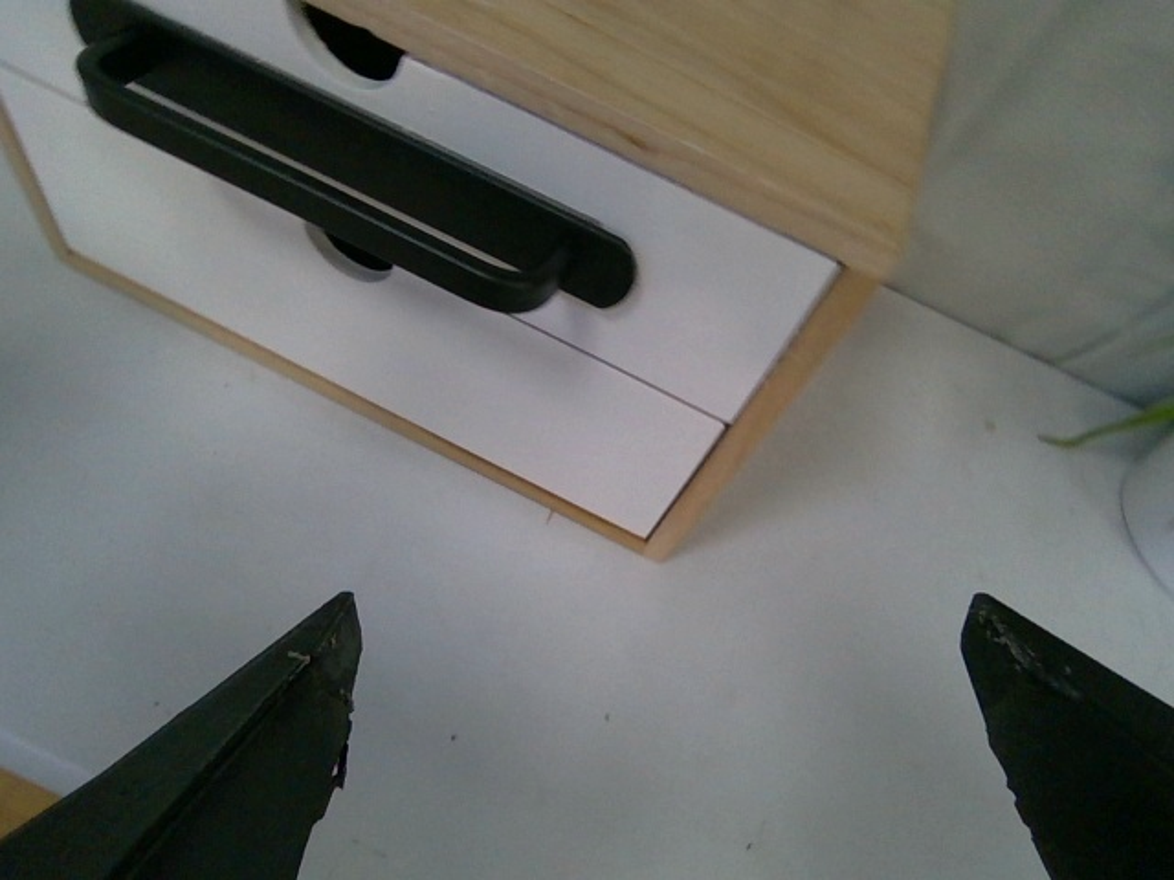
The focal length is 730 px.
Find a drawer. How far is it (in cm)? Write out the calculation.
Location: (487, 384)
Opposite edges: (28, 157), (686, 481)
Span in pixels = √((686 − 28)² + (481 − 157)²) = 733 px
Actual span ≈ 31.8 cm
Distance from the camera = focal length × actual span / span in pixels = 730 × 31.8 / 733 = 31.7 cm
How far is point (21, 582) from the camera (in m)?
0.291
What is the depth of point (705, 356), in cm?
24.8
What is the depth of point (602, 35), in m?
0.221
